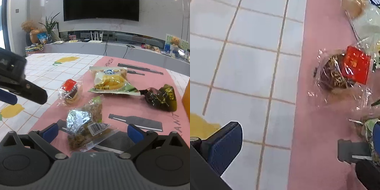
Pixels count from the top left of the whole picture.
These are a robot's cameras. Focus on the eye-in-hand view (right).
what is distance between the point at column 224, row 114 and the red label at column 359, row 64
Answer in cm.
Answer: 11.0 centimetres
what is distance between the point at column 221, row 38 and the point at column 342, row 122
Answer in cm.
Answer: 13.0 centimetres
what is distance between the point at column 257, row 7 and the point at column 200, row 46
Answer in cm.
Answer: 7.5 centimetres
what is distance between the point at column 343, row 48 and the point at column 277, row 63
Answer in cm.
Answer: 7.3 centimetres
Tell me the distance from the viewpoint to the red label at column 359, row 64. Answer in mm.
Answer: 200 millimetres
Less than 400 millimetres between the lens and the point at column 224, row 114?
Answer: yes
